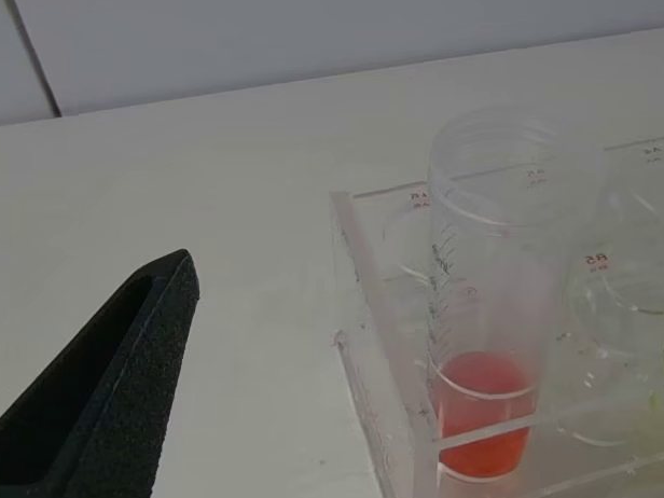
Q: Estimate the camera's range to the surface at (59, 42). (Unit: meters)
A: About 0.341 meters
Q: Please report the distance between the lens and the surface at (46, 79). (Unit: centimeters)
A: About 35.1 centimeters
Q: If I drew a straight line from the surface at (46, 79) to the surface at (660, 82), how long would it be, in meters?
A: About 0.308 meters
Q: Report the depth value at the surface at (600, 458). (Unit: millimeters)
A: About 210 millimeters
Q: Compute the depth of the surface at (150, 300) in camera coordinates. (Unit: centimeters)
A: About 10.7 centimeters
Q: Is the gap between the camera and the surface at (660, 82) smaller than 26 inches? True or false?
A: True
